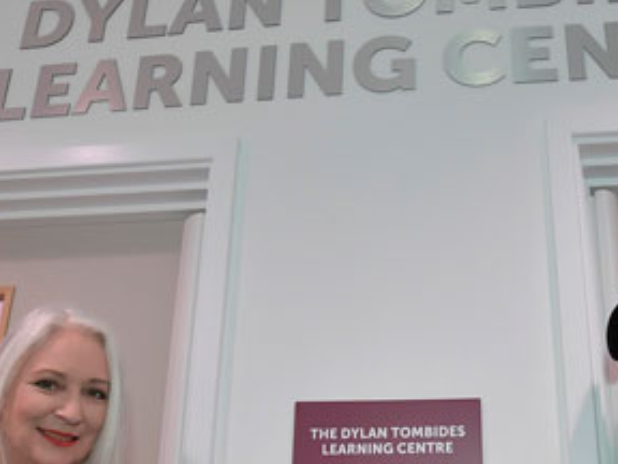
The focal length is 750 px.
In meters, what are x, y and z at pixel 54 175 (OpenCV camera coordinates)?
(-0.63, -0.13, 2.03)

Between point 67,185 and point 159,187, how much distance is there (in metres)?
0.25

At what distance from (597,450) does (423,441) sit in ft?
1.18

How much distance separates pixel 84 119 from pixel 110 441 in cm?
96

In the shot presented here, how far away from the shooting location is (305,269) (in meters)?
1.77

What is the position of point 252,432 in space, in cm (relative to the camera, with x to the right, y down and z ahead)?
(-12, 44, 163)

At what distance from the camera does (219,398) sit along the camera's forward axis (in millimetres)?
1664

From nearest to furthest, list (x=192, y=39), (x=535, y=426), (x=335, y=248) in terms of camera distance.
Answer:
(x=535, y=426), (x=335, y=248), (x=192, y=39)

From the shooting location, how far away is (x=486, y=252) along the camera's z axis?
5.53 feet

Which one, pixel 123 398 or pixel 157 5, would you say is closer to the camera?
pixel 123 398

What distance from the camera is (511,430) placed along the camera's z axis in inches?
59.1

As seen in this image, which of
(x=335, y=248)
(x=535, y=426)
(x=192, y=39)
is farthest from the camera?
(x=192, y=39)

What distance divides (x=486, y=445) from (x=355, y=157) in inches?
30.4

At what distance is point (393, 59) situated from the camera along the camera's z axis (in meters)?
1.98

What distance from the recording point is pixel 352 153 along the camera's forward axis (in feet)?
6.18

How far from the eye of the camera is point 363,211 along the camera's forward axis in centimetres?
180

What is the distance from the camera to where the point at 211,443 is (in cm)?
162

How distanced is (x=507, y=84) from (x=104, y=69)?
1077mm

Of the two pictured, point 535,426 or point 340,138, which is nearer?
point 535,426

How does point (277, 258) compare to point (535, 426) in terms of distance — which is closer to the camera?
point (535, 426)

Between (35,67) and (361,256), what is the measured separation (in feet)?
3.62

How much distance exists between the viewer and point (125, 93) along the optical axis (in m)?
2.13

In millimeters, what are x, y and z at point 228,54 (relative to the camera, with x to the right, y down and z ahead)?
(-200, -461, 2109)
